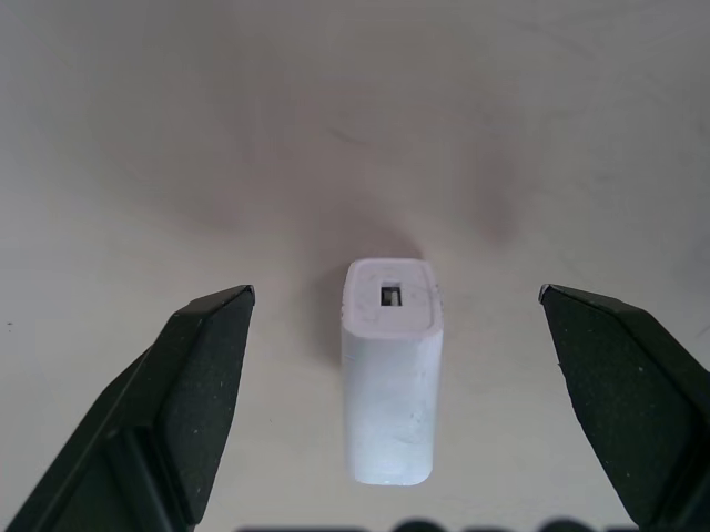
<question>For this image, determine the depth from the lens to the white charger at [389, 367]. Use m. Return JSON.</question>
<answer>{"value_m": 0.095}</answer>
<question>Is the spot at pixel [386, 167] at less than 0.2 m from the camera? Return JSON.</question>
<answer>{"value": true}</answer>
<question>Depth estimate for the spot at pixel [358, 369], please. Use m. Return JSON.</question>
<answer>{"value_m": 0.097}</answer>
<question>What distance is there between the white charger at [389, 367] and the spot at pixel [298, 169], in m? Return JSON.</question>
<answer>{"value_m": 0.051}</answer>
